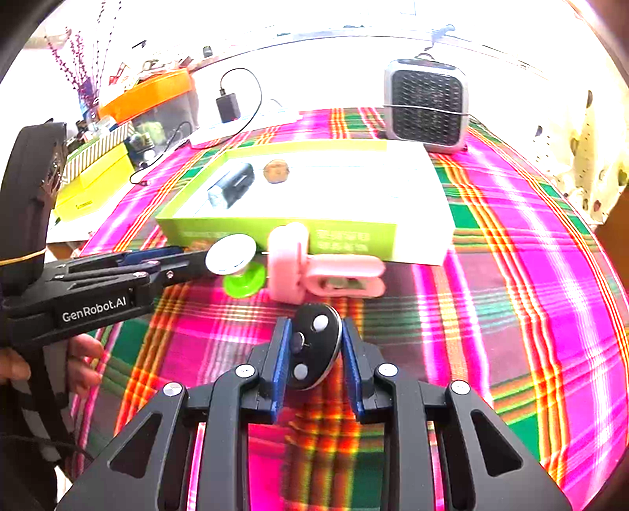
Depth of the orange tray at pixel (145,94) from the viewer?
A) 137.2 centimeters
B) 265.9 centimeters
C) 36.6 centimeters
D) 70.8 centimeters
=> C)
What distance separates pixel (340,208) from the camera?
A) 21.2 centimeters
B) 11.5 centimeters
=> A)
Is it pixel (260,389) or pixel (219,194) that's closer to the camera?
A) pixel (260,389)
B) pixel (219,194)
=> A)
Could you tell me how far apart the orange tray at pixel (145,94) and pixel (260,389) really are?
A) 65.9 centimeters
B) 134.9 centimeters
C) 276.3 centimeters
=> A)
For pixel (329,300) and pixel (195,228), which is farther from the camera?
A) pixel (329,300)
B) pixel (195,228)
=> B)
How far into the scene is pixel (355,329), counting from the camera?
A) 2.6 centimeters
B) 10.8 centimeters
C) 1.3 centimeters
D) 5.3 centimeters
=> B)
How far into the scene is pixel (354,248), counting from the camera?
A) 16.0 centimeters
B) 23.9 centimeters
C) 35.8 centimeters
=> A)
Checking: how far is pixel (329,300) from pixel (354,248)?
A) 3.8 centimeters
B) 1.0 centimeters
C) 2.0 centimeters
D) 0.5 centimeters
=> A)
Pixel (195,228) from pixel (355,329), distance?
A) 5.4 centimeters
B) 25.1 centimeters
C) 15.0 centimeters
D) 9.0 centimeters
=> C)
